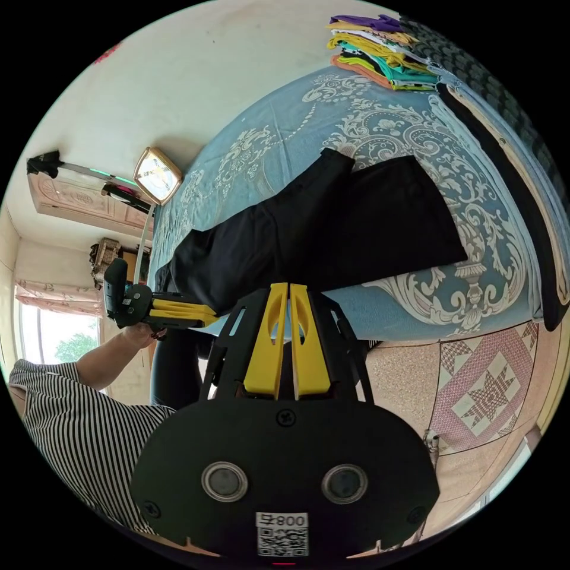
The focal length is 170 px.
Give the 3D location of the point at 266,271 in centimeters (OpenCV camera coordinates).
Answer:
(-3.7, -3.4, 28.3)

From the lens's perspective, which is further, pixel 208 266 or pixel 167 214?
pixel 167 214

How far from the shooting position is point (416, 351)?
569 millimetres

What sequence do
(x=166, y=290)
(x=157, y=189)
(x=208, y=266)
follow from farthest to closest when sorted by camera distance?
(x=157, y=189), (x=166, y=290), (x=208, y=266)

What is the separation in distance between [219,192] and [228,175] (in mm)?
64

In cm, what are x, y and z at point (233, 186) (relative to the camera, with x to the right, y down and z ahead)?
(-15.9, -30.5, 41.6)

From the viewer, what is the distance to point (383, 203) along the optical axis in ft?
0.598

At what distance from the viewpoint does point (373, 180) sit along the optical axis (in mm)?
191

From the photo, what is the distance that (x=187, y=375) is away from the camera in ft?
1.500

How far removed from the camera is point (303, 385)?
6.0 centimetres

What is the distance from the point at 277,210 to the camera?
286 millimetres

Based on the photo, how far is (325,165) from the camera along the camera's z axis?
234 millimetres

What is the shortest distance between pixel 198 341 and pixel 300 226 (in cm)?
59.9

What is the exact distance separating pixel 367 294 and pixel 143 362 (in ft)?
11.848

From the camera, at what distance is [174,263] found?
1.498 feet

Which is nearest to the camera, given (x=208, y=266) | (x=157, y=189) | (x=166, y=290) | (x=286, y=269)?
(x=286, y=269)

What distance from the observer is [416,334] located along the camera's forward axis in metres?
0.168

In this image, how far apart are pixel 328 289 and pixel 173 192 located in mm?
1207

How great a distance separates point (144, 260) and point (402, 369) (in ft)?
9.689

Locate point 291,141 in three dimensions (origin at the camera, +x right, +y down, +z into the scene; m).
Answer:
(0.009, -0.363, 0.310)

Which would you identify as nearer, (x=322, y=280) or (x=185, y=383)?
(x=322, y=280)

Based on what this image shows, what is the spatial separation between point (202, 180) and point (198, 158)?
0.341 meters

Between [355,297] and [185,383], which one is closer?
[355,297]
